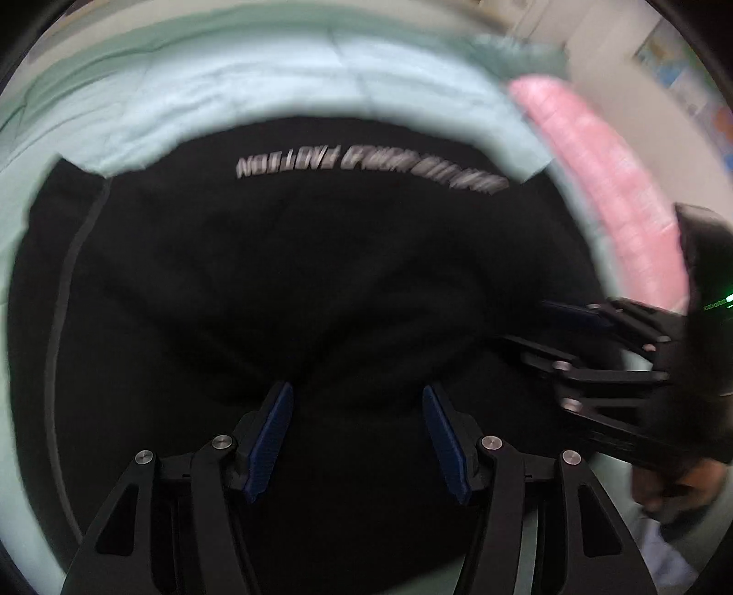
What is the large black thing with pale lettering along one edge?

A piece of black fabric, possibly clothing

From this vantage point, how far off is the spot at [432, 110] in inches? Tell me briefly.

Roughly 13.4 inches from the viewpoint.

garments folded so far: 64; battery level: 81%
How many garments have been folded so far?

So far, 64 garments have been folded.

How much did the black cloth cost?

I can't tell the price of the black cloth from a photo.

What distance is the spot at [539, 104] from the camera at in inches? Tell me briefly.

Depth: 19.3 inches.

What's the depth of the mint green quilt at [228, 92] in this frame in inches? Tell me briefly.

Approximately 10.1 inches.

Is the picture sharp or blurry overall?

Somewhat blurry

